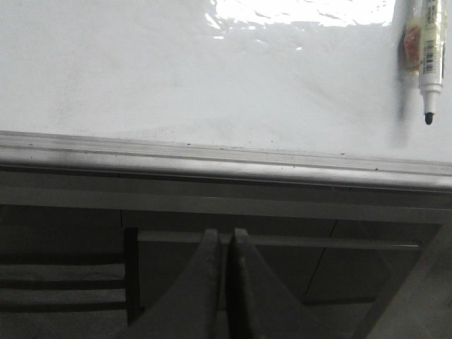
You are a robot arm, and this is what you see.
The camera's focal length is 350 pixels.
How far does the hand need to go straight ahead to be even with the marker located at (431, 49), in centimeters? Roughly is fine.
14 centimeters
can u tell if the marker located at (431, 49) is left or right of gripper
Right
